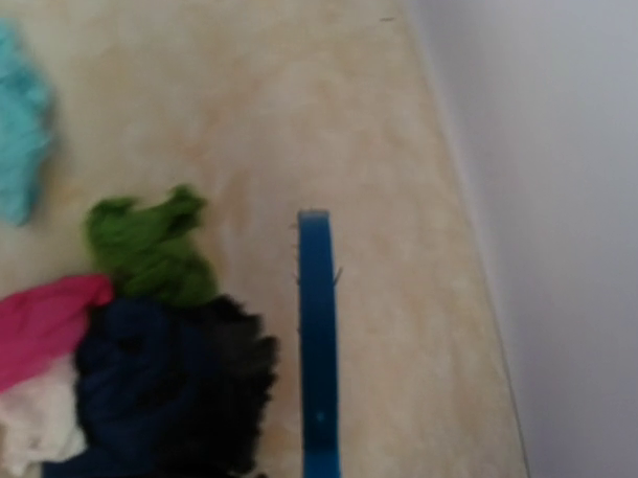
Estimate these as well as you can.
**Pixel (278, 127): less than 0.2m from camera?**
no

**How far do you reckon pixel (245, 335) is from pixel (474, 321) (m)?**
0.217m

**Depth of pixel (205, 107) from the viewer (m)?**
0.212m

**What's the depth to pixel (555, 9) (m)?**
0.323m

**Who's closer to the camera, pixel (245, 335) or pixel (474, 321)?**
pixel (245, 335)

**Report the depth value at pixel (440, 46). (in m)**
0.379m

